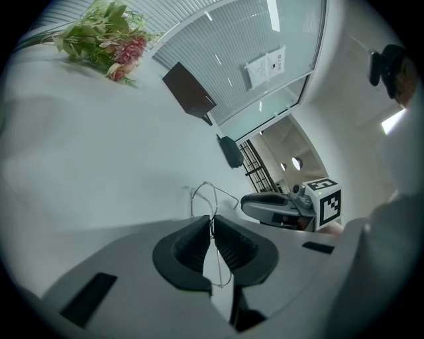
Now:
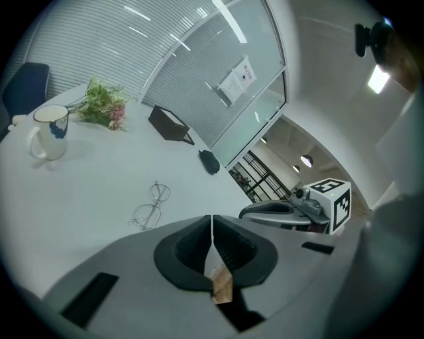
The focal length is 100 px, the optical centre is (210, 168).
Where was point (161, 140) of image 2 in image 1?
[178, 110]
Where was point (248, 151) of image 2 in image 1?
[247, 140]
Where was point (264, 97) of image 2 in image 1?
[280, 92]
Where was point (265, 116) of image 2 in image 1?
[274, 111]
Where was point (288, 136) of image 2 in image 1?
[286, 135]
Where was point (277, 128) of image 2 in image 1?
[278, 124]
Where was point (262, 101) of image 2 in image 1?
[278, 95]
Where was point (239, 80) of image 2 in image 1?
[268, 67]
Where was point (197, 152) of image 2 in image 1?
[215, 136]
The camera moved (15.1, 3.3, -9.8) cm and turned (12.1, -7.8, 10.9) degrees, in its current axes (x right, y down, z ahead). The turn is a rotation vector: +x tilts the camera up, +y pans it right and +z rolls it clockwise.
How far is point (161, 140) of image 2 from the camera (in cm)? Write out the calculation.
Same point in image 1: (178, 110)
Lens distortion: too large to triangulate
Depth ≈ 42.7 cm
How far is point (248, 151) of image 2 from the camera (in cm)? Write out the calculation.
Same point in image 1: (247, 140)
Lens distortion: small
With the camera's turn undone = (247, 140) rotated by (-12.1, 7.8, -10.9) degrees = (257, 153)
Disparity in x = 257 - 248 = 9 px, too small to triangulate
Depth ≈ 233.4 cm
